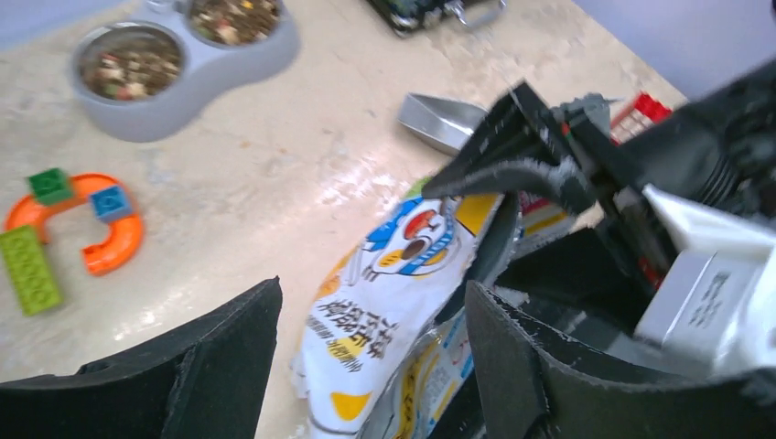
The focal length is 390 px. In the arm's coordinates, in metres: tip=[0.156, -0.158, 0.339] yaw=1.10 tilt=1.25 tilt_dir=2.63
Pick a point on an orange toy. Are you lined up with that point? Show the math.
Orange toy: pixel (106, 255)
Going straight down, the gripper lands at: (346, 357)
Error right in the image ≈ -0.274 m
Error up in the image ≈ 0.101 m
Image right, in the arm's axes = (cos(yaw), sin(yaw)) = (cos(1.10), sin(1.10)) = (0.454, 0.891)
Image up, in the arm's axes = (-sin(yaw), cos(yaw)) = (-0.891, 0.454)
Move = error right * image right + error up * image up = -0.274 * (0.454, 0.891) + 0.101 * (-0.891, 0.454) = (-0.214, -0.198) m
Target = tip + move = (0.156, -0.158) + (-0.214, -0.198) = (-0.058, -0.356) m
Distance to move = sqrt((-0.214)^2 + (-0.198)^2) = 0.292 m
Lined up (within 0.02 m)? 0.292 >= 0.02, so no
